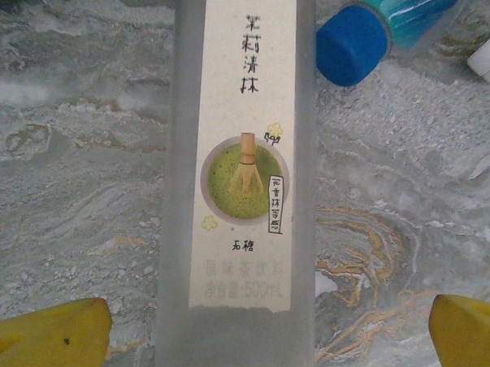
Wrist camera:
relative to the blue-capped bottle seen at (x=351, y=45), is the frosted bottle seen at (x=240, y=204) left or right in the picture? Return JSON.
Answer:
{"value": "left"}
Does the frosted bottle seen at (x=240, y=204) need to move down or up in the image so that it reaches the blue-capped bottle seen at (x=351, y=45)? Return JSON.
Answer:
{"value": "up"}
